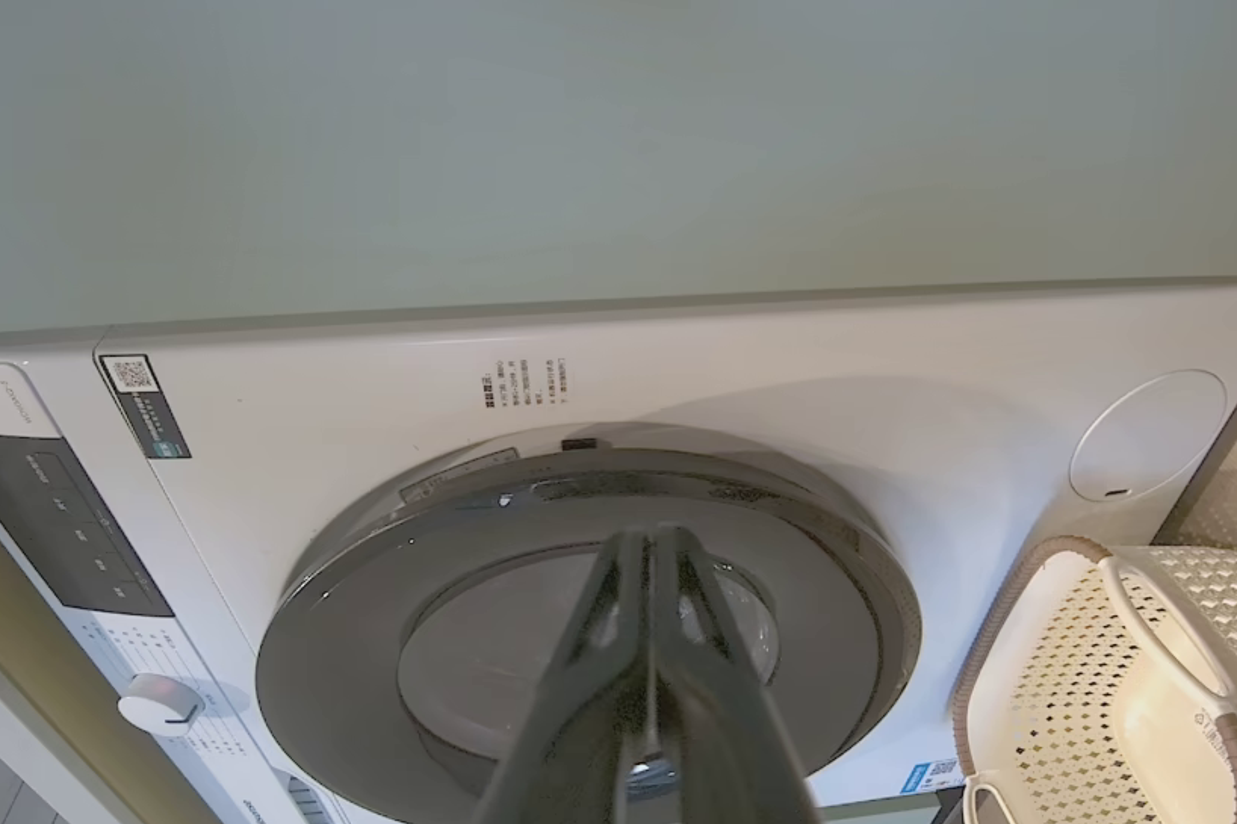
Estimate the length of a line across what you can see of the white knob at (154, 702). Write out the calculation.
Actual size ~ 5.0 cm
Edges: (126, 688), (194, 722)
Apparent size = sqrt((194 - 126)**2 + (722 - 688)**2) = 76 px
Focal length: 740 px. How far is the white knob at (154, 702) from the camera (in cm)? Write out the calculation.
Depth = focal length * actual size / apparent size = 740 * 5.0 / 76 = 48.7 cm
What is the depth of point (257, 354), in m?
0.35
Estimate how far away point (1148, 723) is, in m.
0.61
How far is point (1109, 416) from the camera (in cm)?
46.5
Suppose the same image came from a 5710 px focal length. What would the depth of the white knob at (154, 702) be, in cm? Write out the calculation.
Depth = focal length * actual size / apparent size = 5710 * 5.0 / 76 = 375.7 cm
